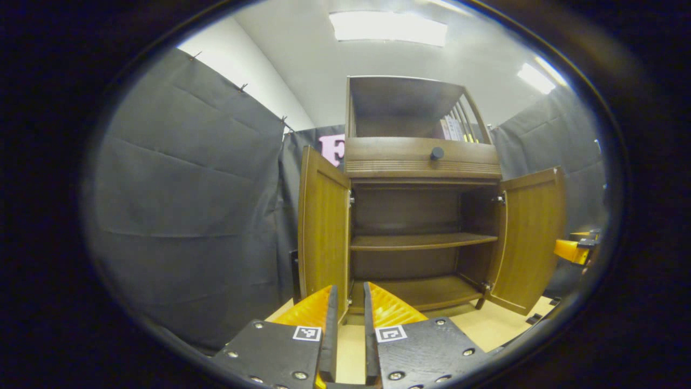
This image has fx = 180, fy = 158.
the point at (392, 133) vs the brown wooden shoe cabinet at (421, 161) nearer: the brown wooden shoe cabinet at (421, 161)
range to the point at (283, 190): 155.4cm
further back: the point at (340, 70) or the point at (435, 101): the point at (340, 70)
